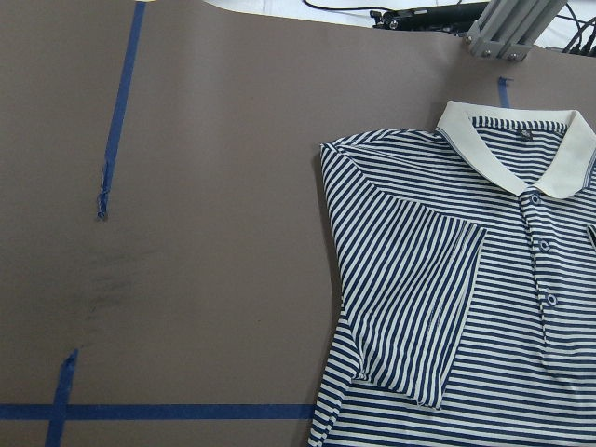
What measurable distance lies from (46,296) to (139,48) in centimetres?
25.6

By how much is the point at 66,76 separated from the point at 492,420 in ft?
1.556

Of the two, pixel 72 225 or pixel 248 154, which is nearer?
pixel 72 225

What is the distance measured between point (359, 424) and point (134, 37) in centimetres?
41.4

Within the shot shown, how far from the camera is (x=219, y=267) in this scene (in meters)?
0.353

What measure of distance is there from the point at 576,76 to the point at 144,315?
541 mm

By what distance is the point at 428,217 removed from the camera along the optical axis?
1.315ft

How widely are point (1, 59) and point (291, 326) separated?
36.8 centimetres

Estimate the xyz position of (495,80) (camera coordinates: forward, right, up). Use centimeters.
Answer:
(48.9, 22.3, 16.4)

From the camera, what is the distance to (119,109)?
0.401 m

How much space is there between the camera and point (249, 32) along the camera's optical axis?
46.2cm

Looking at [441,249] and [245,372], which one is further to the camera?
[441,249]

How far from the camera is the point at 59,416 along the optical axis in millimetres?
295

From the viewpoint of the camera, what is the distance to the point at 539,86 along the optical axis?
49.6 centimetres

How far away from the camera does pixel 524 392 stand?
1.132 feet

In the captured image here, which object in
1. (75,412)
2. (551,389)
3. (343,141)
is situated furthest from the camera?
(343,141)

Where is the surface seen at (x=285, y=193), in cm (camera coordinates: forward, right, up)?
(39.1, -1.2, 3.0)

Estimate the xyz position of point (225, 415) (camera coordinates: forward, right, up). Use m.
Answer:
(0.310, -0.052, -0.136)

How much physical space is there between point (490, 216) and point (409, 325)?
0.143 metres

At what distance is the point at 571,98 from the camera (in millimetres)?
496

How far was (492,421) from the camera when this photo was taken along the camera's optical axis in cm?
33.2

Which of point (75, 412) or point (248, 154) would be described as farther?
point (248, 154)

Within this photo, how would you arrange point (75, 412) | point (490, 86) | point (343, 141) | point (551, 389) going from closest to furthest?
point (75, 412) < point (551, 389) < point (343, 141) < point (490, 86)
